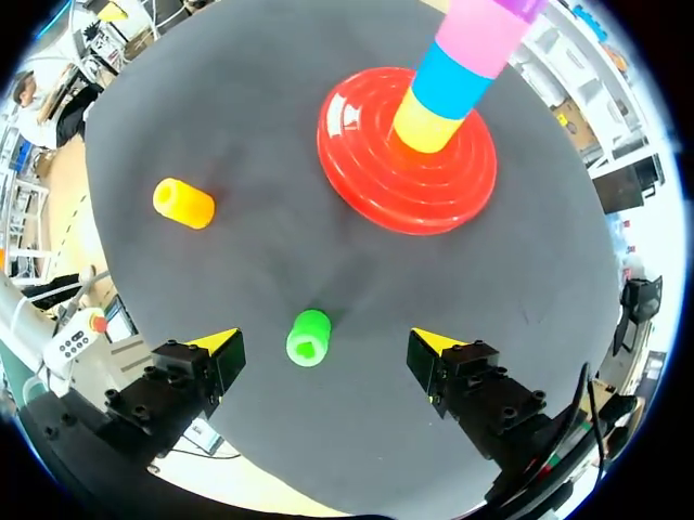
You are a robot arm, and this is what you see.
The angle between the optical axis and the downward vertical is 3°.
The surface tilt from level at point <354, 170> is 4°.
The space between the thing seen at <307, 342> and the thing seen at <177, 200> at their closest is 10.6cm.
